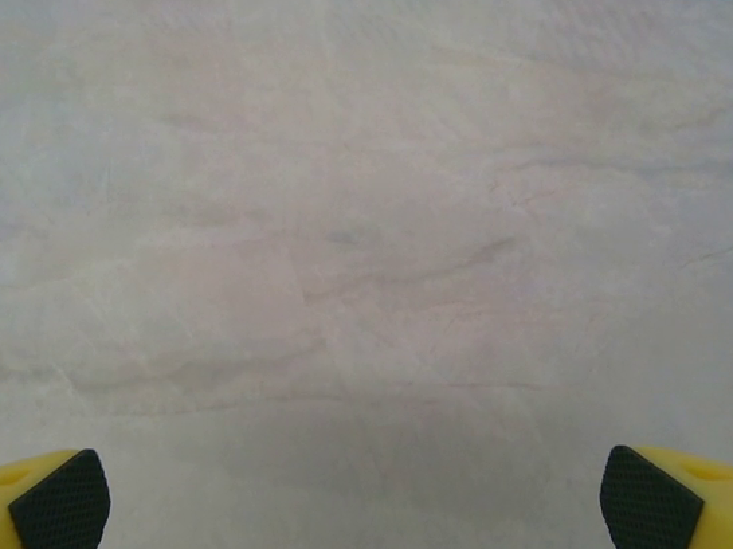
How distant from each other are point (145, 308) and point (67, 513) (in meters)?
0.138

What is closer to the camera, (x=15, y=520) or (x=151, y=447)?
(x=15, y=520)

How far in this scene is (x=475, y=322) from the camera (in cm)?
20.8

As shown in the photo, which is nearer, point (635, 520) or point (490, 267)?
point (635, 520)

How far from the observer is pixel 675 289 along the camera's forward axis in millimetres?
221

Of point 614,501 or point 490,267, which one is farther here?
point 490,267

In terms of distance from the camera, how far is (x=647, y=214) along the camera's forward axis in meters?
0.246

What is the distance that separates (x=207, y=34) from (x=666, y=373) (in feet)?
1.022

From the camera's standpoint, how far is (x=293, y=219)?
23.8cm

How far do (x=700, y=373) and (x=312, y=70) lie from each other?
245 mm

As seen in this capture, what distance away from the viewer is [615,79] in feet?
1.007

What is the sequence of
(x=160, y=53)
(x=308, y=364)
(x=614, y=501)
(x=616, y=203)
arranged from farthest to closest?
1. (x=160, y=53)
2. (x=616, y=203)
3. (x=308, y=364)
4. (x=614, y=501)

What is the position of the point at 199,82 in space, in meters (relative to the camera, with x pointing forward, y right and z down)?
(0.298, -0.096, -0.110)

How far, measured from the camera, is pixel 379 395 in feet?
0.623

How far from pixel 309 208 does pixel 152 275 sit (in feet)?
0.245

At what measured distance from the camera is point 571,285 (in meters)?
0.221

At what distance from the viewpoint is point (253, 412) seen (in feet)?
0.605

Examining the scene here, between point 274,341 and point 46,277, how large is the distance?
104 millimetres

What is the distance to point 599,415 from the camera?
18.8cm

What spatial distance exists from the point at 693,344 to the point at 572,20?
0.237 m

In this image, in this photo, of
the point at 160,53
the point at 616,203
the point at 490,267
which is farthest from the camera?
the point at 160,53

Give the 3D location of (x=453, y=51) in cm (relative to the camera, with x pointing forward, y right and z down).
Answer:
(32.1, 5.2, -13.5)

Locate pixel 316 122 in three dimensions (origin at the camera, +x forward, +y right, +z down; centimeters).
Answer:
(27.8, -2.7, -8.0)
